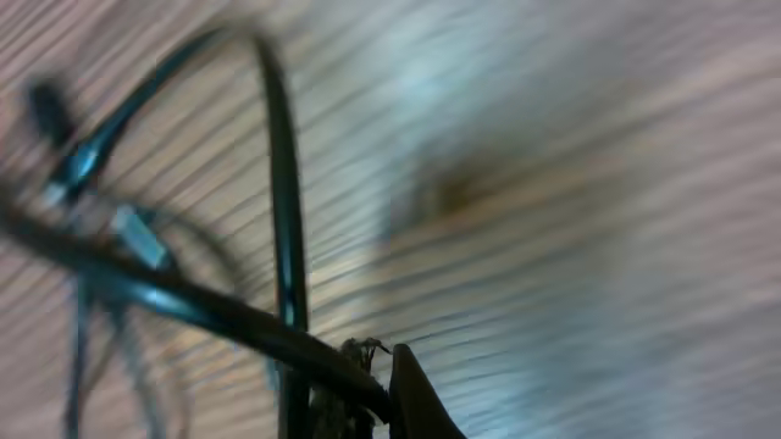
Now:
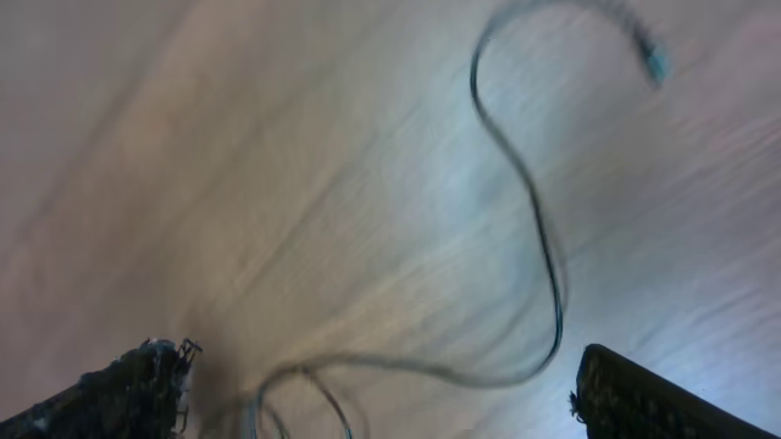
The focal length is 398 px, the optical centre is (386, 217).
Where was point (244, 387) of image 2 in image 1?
out of view
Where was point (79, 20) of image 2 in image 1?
out of view
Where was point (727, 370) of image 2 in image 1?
out of view
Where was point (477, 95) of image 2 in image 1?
out of view
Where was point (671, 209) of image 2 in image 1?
out of view
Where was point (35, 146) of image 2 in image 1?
out of view
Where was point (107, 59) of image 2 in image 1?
out of view
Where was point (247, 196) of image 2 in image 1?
out of view
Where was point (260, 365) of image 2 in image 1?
out of view
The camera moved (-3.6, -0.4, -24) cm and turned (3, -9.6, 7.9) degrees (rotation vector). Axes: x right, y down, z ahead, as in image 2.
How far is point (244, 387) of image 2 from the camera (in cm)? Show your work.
In image 1: out of view, so can't triangulate
Estimated depth ~ 49.8 cm
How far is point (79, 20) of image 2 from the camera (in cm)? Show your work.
In image 1: out of view, so can't triangulate
Estimated depth ~ 43.8 cm
